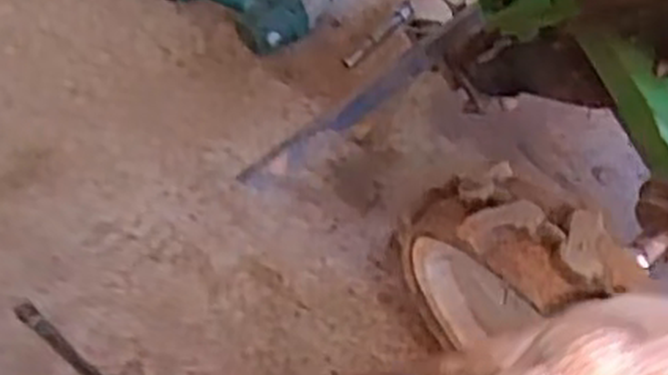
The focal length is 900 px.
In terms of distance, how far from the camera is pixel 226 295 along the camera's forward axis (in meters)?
1.00

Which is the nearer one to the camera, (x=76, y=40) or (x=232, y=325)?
(x=232, y=325)

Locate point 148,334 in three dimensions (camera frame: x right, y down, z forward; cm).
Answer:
(-18.9, 15.3, 98.4)

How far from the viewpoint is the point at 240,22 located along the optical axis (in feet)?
3.81

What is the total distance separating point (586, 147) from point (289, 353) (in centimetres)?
41.2

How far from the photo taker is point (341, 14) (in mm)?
1224

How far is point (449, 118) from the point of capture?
3.522ft

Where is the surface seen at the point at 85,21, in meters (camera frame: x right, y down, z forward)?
(-0.342, -0.234, 1.325)

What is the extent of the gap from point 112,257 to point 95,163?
0.15m

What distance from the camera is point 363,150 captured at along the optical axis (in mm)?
1084

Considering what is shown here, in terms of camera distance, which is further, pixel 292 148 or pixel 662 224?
pixel 292 148

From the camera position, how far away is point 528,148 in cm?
102.5

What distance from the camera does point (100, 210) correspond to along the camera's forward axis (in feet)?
3.61

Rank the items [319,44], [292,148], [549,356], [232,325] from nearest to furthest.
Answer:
[549,356], [292,148], [232,325], [319,44]

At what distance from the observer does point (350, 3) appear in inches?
48.71

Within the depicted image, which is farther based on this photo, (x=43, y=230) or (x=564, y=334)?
(x=43, y=230)

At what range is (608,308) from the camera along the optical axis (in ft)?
0.88

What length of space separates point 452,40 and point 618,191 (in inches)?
10.15

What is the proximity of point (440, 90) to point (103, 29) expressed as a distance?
506mm

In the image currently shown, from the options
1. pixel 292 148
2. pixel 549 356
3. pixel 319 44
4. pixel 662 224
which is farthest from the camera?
pixel 319 44

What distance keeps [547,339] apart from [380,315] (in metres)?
0.69

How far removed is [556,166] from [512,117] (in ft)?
0.27

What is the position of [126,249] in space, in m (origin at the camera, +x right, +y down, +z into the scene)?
(-0.228, 0.069, 1.057)
